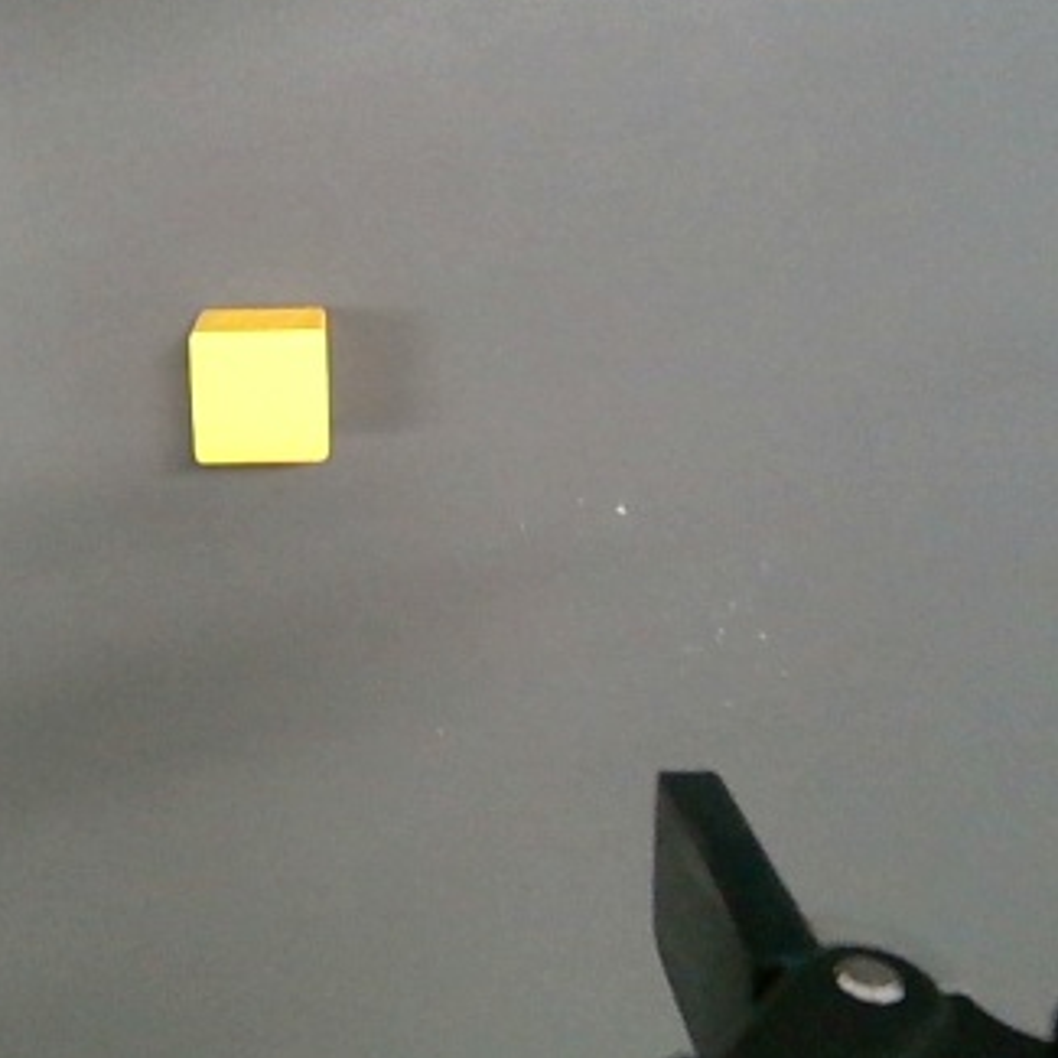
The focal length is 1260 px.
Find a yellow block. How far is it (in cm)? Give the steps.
Pixel: (258, 359)
Edges: (257, 311), (262, 464)
Size in the image = sqrt((262 - 257)^2 + (464 - 311)^2) = 153 px
Real size: about 5.7 cm
Depth = focal length * real size / size in the image = 1260 * 5.7 / 153 = 46.9 cm
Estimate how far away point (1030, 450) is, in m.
0.53
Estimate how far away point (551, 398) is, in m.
0.52
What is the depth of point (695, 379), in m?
0.52
